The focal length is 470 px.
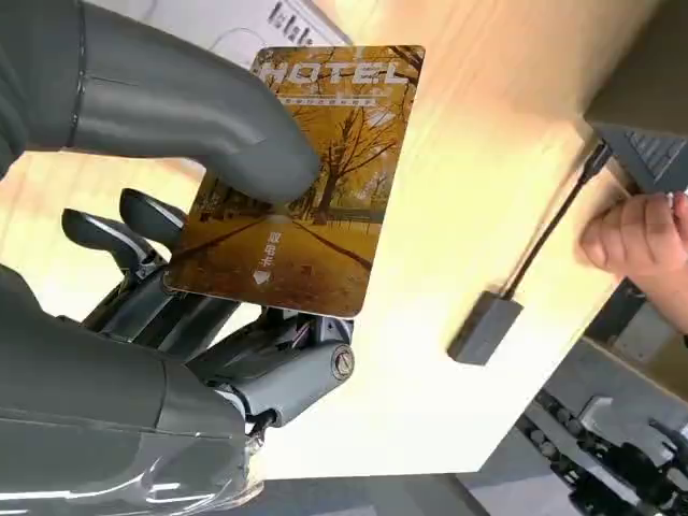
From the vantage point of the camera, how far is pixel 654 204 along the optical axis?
437 millimetres

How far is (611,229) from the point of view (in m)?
0.448

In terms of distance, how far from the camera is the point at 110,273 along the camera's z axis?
201mm

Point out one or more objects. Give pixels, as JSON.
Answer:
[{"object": "card", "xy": [335, 234]}]

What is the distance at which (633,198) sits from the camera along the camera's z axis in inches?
17.78

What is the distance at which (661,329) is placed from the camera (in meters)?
2.730

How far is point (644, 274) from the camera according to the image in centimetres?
47.4

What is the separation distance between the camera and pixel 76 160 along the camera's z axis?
17.0cm
